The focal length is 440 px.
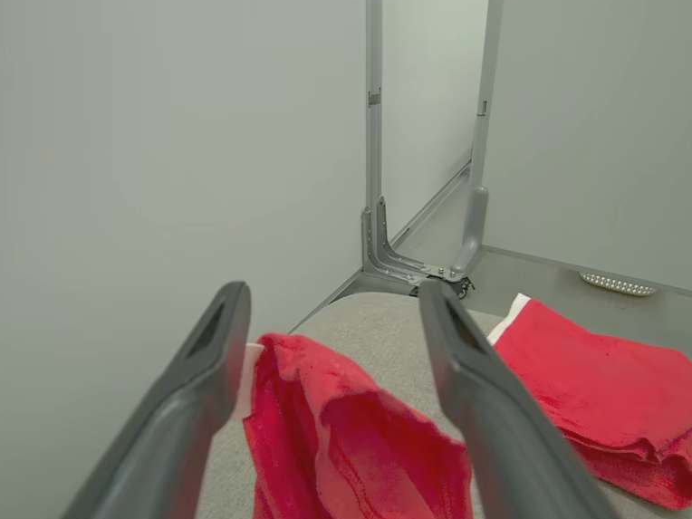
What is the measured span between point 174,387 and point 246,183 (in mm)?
671

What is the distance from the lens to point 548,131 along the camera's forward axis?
3.250ft

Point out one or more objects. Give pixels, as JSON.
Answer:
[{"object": "red garment", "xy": [353, 460]}]

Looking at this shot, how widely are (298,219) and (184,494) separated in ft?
2.641

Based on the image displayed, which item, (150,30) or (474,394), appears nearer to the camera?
(474,394)

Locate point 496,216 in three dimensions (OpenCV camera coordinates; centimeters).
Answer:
(38.1, -11.1, 112.9)

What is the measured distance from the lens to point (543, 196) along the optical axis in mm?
1057

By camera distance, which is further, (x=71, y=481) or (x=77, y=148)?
(x=71, y=481)

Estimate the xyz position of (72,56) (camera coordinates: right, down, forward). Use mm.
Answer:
(-280, -209, 451)

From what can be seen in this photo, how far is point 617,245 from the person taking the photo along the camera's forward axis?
1028 millimetres

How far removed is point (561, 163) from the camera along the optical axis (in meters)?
1.005

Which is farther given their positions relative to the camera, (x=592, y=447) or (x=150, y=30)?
(x=150, y=30)

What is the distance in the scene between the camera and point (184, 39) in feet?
1.838

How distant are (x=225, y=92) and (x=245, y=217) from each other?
194 millimetres

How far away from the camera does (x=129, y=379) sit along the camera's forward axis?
60.0 cm

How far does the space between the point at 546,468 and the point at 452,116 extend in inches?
58.19

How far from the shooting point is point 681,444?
0.922ft

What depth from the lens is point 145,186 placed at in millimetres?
559
